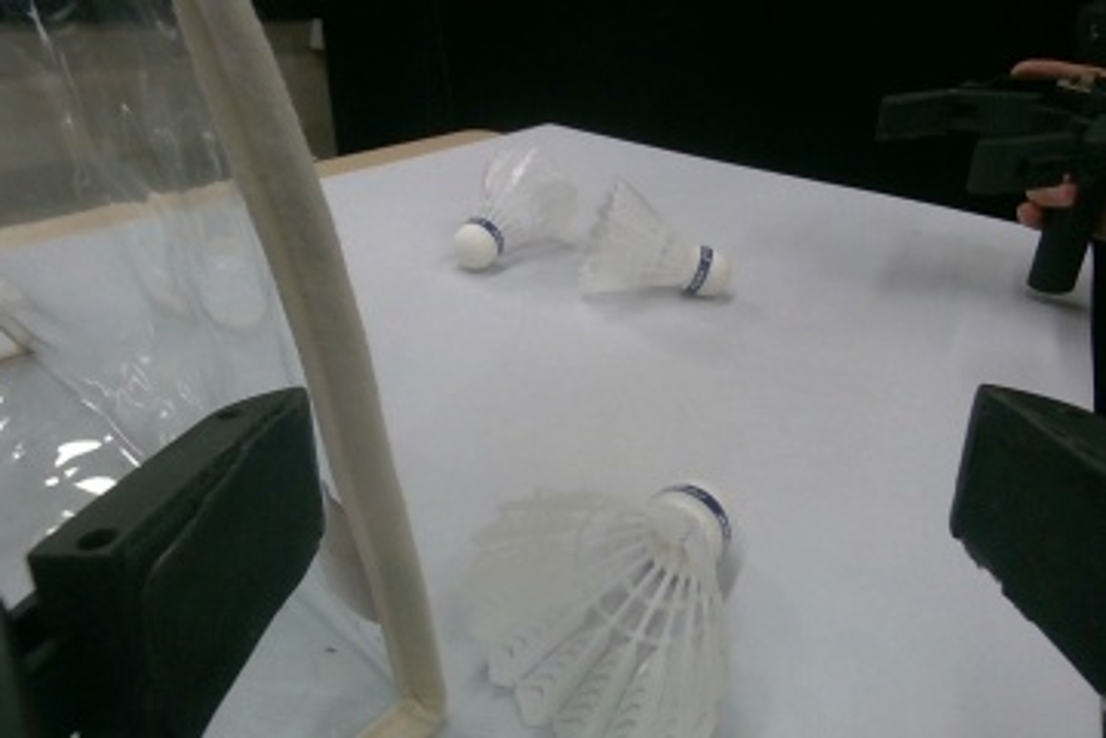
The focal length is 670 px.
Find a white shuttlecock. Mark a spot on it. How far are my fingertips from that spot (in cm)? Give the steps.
Where the fingertips would meet: at (623, 413), depth ≈ 11.4 cm
White shuttlecock: at (603, 573), depth ≈ 20.2 cm
Forward = object depth − fingertip depth = 20.2 − 11.4 = 8.8 cm
Right of the fingertips ≈ 0.2 cm
Down from the fingertips ≈ 5.4 cm
Distance = √(forward² + right² + down²) = √(8.8² + 0.2² + 5.4²) = 10.3 cm
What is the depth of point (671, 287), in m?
0.38
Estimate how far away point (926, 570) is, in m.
0.21
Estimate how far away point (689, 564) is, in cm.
19.8
